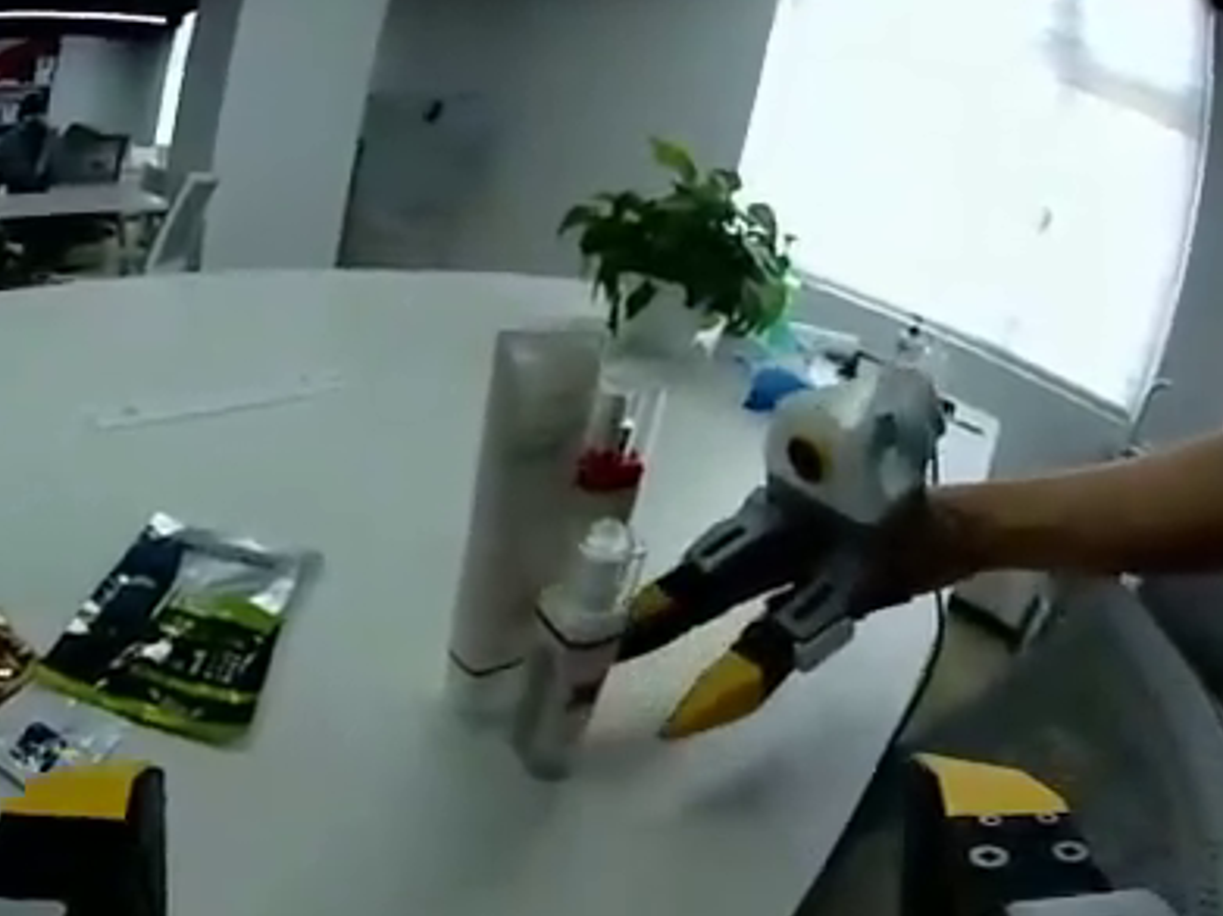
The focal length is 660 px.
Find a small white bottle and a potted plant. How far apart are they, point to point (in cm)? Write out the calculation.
Small white bottle: pixel (583, 604), depth ~ 24.8 cm
Potted plant: pixel (683, 261), depth ~ 99.9 cm
Difference across the image ~ 44.1 cm
Depth difference = 99.9 - 24.8 = 75.1 cm
Total distance = sqrt(difference across the image**2 + depth difference**2) = sqrt(44.1**2 + 75.1**2) = 87.1 cm
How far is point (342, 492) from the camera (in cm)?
47.3
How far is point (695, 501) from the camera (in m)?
0.594
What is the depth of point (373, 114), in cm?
356.7
